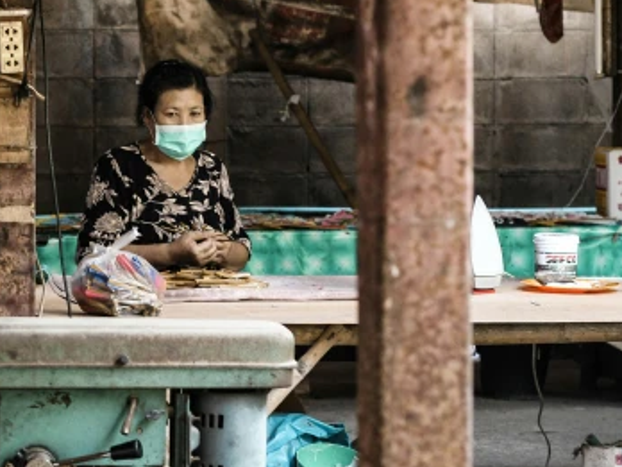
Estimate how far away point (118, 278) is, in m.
5.39
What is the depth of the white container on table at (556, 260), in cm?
647.7
